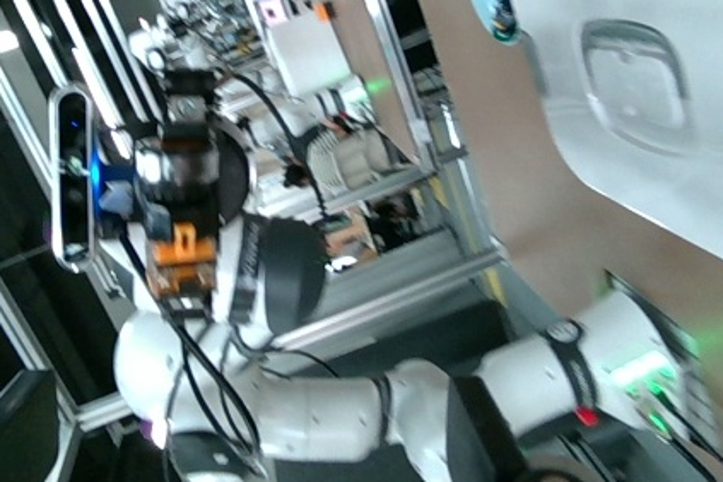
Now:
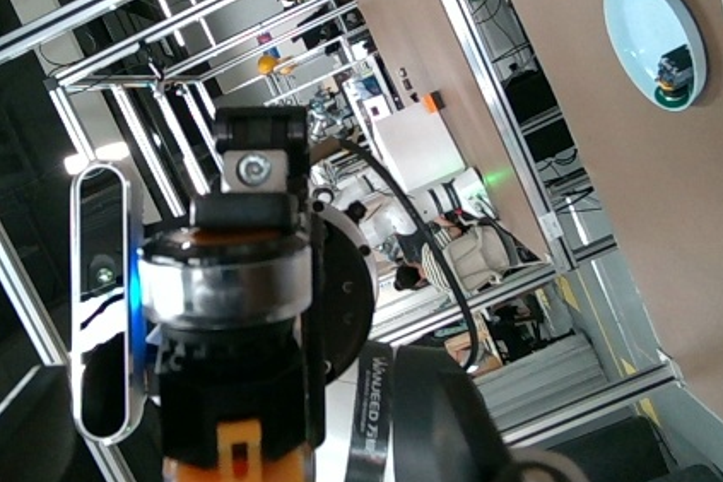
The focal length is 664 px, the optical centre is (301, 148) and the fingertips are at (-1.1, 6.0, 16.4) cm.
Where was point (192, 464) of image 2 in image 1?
[162, 242]
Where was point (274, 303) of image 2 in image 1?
[202, 175]
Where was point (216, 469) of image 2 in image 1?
[173, 245]
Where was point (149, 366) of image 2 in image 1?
[140, 203]
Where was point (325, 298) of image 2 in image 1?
[224, 175]
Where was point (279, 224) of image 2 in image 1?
[202, 138]
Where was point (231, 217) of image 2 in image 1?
[179, 133]
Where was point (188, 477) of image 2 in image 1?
[161, 249]
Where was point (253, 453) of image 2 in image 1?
[191, 239]
